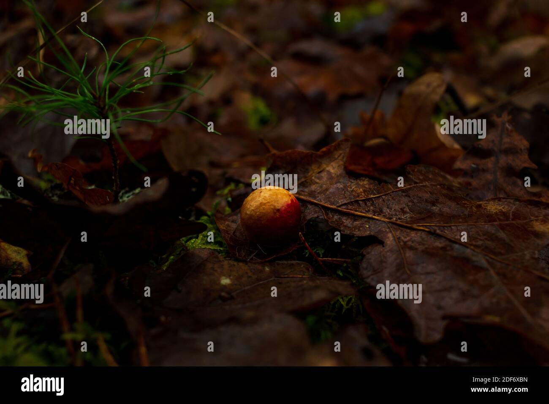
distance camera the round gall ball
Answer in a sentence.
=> The camera sees the round gall ball at a depth of 14.0 cm.
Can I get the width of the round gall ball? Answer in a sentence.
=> A gripper closing on the round gall ball needs an opening of about 1.7 cm.
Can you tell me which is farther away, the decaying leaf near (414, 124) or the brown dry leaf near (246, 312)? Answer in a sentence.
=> Of the two, the decaying leaf near (414, 124) and the brown dry leaf near (246, 312), the farther is the decaying leaf.
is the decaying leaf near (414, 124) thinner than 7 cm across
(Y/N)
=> Y
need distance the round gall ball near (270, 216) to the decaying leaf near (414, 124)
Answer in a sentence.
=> The real-world distance between the round gall ball near (270, 216) and the decaying leaf near (414, 124) is approximately 8.4 cm.
